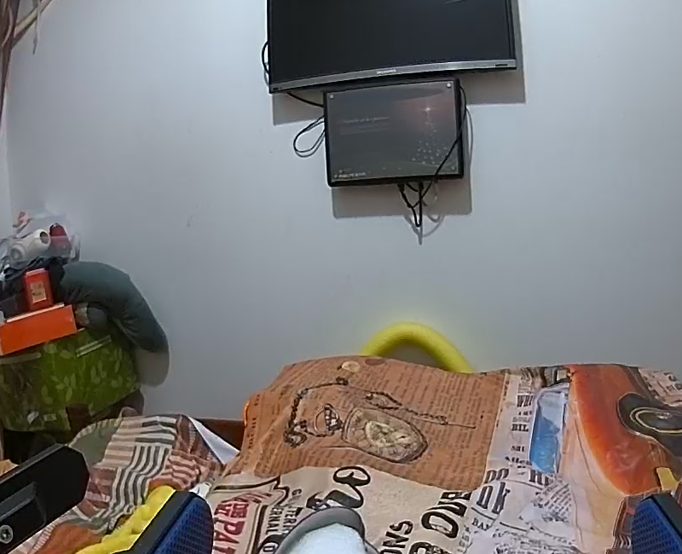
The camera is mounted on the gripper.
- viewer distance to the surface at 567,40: 4 feet
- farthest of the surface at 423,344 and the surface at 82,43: the surface at 82,43
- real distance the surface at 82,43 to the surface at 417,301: 6 feet
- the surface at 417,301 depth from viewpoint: 5 feet
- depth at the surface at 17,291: 5 feet
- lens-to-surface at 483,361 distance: 5 feet
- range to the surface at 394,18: 5 feet
